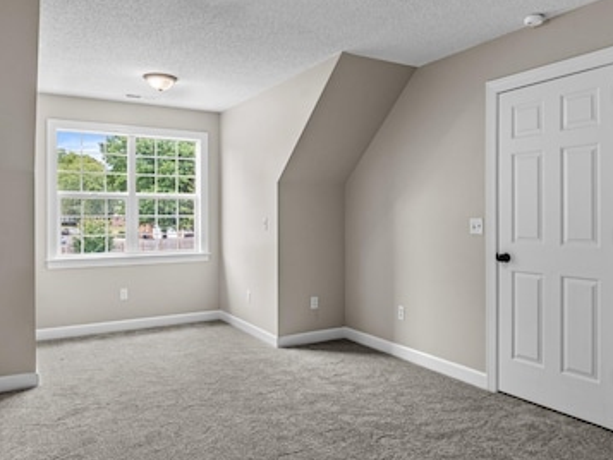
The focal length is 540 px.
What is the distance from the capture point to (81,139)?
5.68 metres

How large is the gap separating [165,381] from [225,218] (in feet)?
8.24

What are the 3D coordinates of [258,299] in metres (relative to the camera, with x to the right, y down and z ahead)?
(-0.48, 0.71, 5.51)

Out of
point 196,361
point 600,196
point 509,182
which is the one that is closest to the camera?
point 600,196

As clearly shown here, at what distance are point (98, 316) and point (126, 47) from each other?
2948 millimetres

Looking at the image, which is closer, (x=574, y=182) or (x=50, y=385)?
(x=574, y=182)

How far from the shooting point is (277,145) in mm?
5060

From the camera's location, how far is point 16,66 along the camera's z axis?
3.39 metres

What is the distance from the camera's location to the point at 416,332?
14.8ft

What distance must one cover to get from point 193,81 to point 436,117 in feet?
7.28

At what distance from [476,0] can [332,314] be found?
328 centimetres

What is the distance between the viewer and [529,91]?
3.45m

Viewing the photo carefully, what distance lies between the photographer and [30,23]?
3.17 m

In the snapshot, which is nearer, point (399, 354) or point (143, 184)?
point (399, 354)

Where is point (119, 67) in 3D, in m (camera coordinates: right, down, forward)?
(-1.53, -1.34, 4.46)

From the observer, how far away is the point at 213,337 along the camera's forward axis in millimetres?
5486

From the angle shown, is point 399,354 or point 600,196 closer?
point 600,196

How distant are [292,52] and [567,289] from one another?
2.56 m

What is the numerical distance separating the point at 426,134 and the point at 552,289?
1.61 metres

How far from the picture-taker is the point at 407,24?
3463 millimetres

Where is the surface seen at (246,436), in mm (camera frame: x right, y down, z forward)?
(-335, 1173, 3087)

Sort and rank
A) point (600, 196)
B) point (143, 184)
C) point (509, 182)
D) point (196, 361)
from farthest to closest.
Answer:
point (143, 184)
point (196, 361)
point (509, 182)
point (600, 196)

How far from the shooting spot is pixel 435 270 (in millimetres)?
4303
